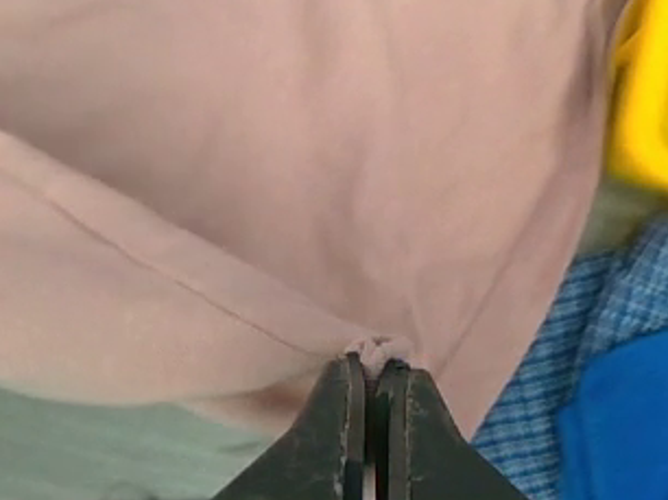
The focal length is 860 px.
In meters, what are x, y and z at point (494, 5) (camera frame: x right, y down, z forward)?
(0.072, -0.108, 0.378)

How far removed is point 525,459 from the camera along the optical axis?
331 mm

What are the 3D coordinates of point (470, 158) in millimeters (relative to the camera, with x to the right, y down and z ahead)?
(59, -39, 368)

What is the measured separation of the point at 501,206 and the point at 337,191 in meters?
0.071

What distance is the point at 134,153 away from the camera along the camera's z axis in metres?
0.355

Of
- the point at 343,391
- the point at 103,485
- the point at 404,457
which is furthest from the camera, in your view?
the point at 103,485

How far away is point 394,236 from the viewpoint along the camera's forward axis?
0.359m

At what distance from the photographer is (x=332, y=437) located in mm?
105

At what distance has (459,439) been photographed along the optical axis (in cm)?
10.4

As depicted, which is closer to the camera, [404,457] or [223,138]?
[404,457]

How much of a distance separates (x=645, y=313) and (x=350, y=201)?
127 millimetres

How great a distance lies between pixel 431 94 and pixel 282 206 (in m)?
0.081

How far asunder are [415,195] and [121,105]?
126mm

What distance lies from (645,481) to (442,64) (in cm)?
19.2

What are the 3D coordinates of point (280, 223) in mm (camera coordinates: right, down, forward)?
(-21, -10, 356)

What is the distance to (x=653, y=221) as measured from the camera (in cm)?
33.7

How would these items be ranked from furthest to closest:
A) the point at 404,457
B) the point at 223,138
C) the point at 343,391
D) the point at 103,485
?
the point at 223,138
the point at 103,485
the point at 343,391
the point at 404,457

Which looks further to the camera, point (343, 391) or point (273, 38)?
point (273, 38)

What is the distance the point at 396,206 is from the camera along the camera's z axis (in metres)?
0.361

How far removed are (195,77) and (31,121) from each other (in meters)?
0.067

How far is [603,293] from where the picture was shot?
336 millimetres

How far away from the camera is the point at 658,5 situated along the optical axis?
319mm
